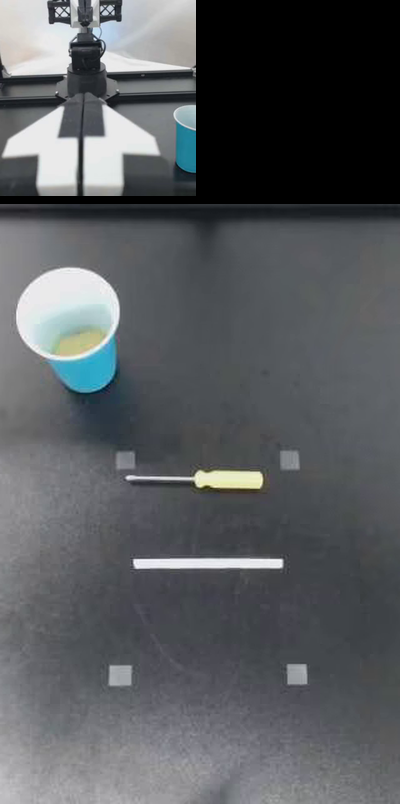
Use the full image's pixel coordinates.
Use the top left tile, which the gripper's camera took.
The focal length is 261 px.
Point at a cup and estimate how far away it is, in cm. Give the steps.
Pixel: (195, 139)
Endpoints: (192, 105), (192, 172)
Apparent span = 172 - 105 = 67 px
True span ≈ 14.0 cm
Depth = focal length · true span / apparent span = 261 · 14.0 / 67 = 54.5 cm
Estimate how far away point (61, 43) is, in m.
0.948
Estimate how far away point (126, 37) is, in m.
0.950
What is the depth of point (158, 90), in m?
0.884
